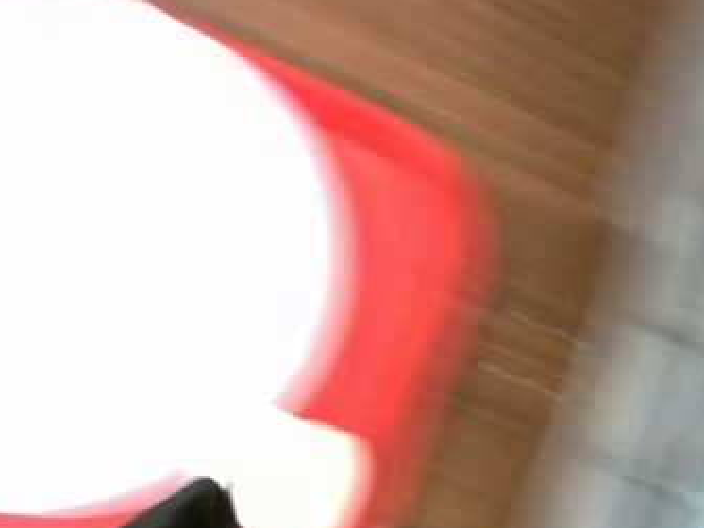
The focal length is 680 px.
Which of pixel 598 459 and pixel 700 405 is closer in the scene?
pixel 700 405

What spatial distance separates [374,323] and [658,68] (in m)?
0.187

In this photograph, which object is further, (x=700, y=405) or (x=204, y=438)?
(x=204, y=438)

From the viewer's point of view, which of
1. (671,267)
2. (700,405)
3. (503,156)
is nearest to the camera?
(700,405)

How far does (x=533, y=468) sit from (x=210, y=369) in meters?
0.138

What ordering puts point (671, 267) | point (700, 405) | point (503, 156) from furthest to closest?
point (503, 156) > point (671, 267) > point (700, 405)

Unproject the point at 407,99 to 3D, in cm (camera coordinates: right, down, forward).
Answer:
(2.5, -7.3, 30.0)

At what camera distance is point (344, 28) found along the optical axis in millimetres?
303

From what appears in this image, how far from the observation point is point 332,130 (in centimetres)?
29.3

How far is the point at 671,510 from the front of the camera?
217 mm

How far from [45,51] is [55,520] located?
176 mm

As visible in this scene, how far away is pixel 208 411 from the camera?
270 millimetres

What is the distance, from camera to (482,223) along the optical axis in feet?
0.959

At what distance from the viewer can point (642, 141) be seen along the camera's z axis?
0.307 metres

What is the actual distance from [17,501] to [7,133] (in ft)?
0.446

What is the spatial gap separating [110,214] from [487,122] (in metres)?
0.160

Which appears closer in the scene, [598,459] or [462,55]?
[598,459]

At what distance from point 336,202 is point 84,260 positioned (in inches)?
3.83

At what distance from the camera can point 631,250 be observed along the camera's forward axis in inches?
11.71

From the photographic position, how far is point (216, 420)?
10.61 inches

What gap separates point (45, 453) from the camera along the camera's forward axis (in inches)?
10.51

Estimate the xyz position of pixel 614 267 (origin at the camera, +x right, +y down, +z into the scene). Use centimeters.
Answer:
(12.0, 0.1, 29.6)

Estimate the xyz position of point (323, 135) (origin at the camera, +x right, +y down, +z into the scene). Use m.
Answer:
(-0.011, -0.054, 0.293)
